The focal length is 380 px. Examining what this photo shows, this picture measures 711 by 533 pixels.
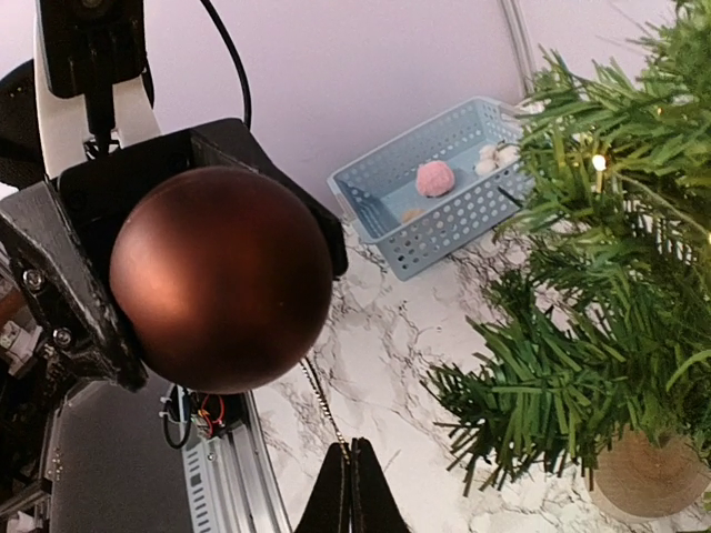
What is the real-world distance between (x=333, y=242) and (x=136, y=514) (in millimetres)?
538

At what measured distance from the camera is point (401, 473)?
31.4 centimetres

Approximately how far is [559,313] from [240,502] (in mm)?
397

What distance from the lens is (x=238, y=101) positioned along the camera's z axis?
0.538 m

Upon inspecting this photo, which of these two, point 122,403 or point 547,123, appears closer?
point 547,123

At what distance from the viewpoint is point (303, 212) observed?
7.2cm

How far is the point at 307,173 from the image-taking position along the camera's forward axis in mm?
644

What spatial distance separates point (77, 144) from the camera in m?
0.115

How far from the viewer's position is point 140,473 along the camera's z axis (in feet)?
1.440

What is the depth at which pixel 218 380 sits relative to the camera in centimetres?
6.5

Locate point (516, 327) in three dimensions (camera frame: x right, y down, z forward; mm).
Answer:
(55, 21, 115)

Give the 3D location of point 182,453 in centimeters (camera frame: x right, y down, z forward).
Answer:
(-21.8, 25.3, 43.7)

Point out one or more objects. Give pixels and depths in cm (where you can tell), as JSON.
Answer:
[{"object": "thin cord", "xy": [321, 400]}, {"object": "ball", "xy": [222, 278], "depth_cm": 5.9}, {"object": "light-blue basket", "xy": [439, 189]}]

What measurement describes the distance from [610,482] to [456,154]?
0.545m

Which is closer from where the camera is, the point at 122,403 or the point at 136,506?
the point at 136,506

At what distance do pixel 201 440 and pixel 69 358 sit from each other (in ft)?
1.351

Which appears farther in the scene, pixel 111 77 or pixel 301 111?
pixel 301 111

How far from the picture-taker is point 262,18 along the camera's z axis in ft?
1.583
